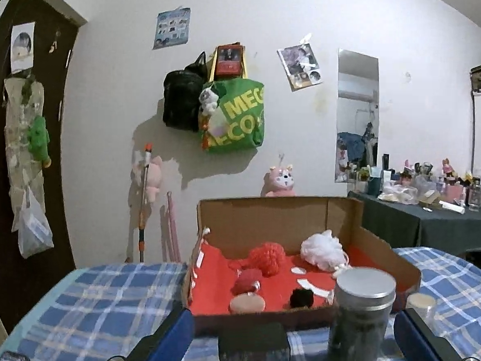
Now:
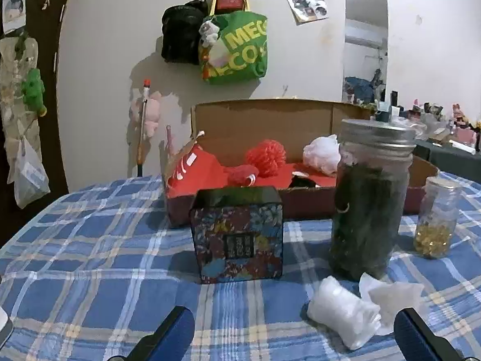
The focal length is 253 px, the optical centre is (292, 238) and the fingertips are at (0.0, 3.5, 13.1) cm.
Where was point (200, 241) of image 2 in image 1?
out of view
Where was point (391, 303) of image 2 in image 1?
out of view
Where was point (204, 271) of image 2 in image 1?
out of view
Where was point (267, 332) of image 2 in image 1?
out of view
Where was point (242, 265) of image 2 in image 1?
out of view
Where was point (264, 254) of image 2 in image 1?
out of view
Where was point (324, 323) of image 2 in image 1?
out of view
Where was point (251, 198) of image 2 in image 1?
[264, 337]
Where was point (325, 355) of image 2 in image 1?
out of view
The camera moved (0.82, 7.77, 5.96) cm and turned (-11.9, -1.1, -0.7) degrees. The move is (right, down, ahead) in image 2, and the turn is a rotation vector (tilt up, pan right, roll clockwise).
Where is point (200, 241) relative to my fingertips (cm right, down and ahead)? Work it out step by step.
Match in image 1: out of view, so can't triangulate
Estimated depth ≈ 17.8 cm
Right of the camera ≈ -6.7 cm
Down from the camera ≈ 0.2 cm
Offset = (right, down, depth) - fingertips = (-6.7, 0.2, 17.8) - (0.0, 3.5, 13.1) = (-6.7, -3.3, 4.7) cm
If I closed now, would that point be between the fingertips? no
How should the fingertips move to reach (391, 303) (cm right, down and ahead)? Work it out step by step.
Match in image 1: out of view, so can't triangulate
Estimated depth ≈ 17.4 cm
Right of the camera ≈ 7.4 cm
Down from the camera ≈ 4.8 cm
Offset = (right, down, depth) - fingertips = (7.4, 4.8, 17.4) - (0.0, 3.5, 13.1) = (7.4, 1.3, 4.3) cm
If I closed now, would that point be between the fingertips? no
